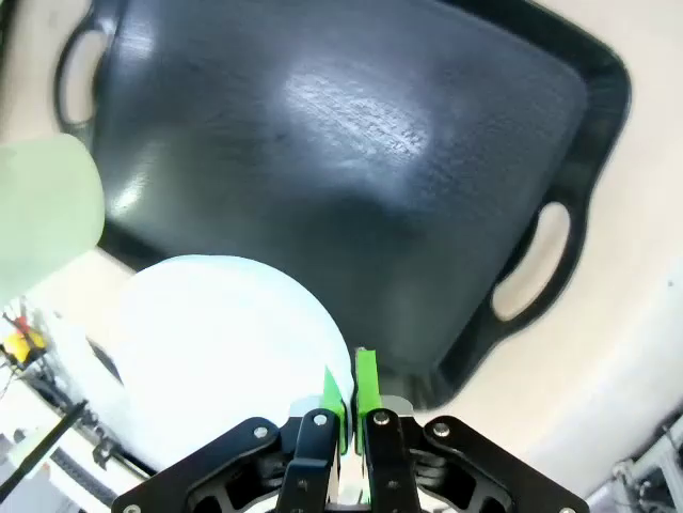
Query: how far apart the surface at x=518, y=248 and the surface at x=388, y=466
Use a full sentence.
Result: Measured point to point, the surface at x=518, y=248 and the surface at x=388, y=466 are 19.5 cm apart.
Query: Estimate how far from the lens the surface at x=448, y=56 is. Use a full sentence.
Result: The scene depth at the surface at x=448, y=56 is 20.3 cm.
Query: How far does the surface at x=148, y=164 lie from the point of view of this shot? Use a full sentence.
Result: The distance from the camera to the surface at x=148, y=164 is 28.1 cm.
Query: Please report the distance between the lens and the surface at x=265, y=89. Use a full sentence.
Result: From the lens, the surface at x=265, y=89 is about 23.6 cm away.
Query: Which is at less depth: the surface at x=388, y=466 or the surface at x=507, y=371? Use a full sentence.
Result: Out of the surface at x=388, y=466 and the surface at x=507, y=371, closest to the camera is the surface at x=388, y=466.
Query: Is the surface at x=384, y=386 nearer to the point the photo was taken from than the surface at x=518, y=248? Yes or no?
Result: No
